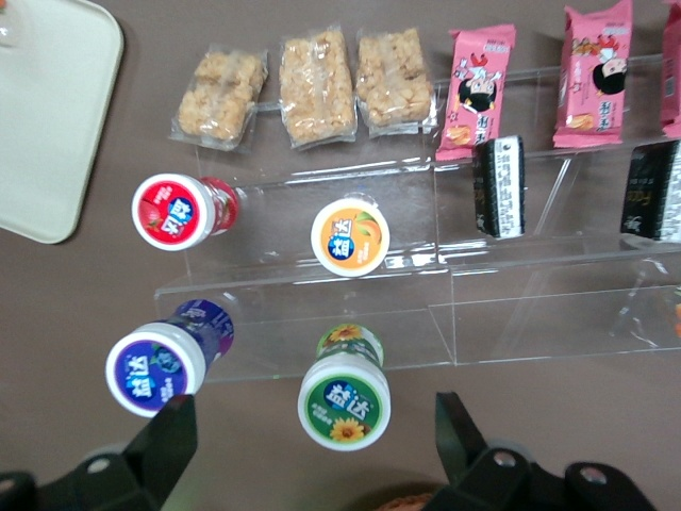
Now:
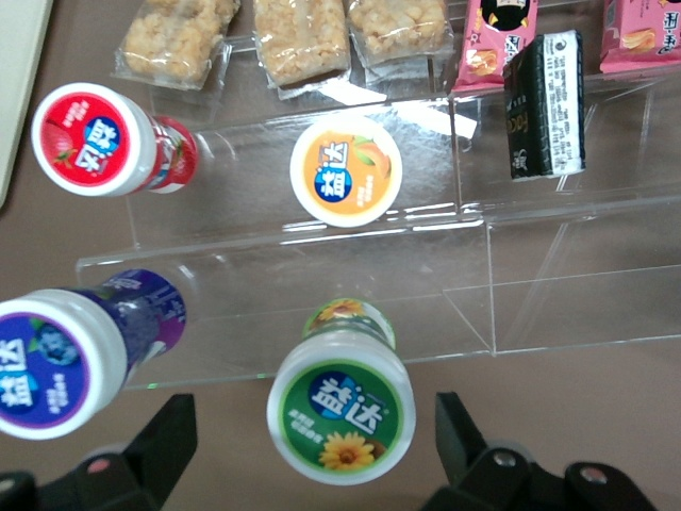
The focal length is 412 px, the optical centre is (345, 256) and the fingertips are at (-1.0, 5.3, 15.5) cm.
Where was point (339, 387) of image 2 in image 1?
[343, 390]
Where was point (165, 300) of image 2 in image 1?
[221, 323]
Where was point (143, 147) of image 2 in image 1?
[208, 217]
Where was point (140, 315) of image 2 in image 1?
[209, 337]
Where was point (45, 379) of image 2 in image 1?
[160, 381]
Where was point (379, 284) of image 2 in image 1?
[373, 311]
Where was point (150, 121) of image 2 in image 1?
[209, 192]
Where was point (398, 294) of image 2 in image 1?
[386, 319]
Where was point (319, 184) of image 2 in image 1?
[331, 247]
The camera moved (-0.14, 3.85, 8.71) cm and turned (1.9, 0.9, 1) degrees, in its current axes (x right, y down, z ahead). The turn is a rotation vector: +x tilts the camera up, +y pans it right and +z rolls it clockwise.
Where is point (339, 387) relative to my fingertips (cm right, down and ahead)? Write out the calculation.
Match in image 1: (343, 390)
Lens distortion: small, but the parallax is too slight for a reliable depth
Depth ≈ 14.6 cm
Right of the camera = (x - centre x) · depth / focal length = (339 - 345) · 14.6 / 412 = -0.2 cm
Down from the camera = (y - centre y) · depth / focal length = (387 - 256) · 14.6 / 412 = 4.6 cm
From the fingertips = (right, down, depth) - fingertips = (-0.2, 4.6, 14.6) - (-1.0, 5.3, 15.5) = (0.8, -0.7, -0.9) cm
Would the fingertips close on that exact spot? yes
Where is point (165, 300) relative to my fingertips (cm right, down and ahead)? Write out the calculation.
Match in image 1: (221, 323)
Lens distortion: small
Without the rotation = (221, 323) rotated by (-1.9, -0.9, -1) degrees = (214, 340)
Disparity in x = 214 - 165 = 49 px
Pixels from centre = 214 - 345 = -131 px
Depth = (focal length · move right - pixels from centre · move ahead) / disparity = (412 · (-0.14) - (-131) · 8.71) / 49 = (-57.68 - (-1141.01)) / 49 = 1083.33 / 49 = 22.1 cm
Right of the camera = (x - centre x) · depth / focal length = (165 - 345) · 22.1 / 412 = -9.7 cm
Down from the camera = (y - centre y) · depth / focal length = (300 - 256) · 22.1 / 412 = 2.4 cm
From the fingertips = (right, down, depth) - fingertips = (-9.7, 2.4, 22.1) - (-1.0, 5.3, 15.5) = (-8.7, -2.9, 6.6) cm
Would the fingertips close on that exact spot? no
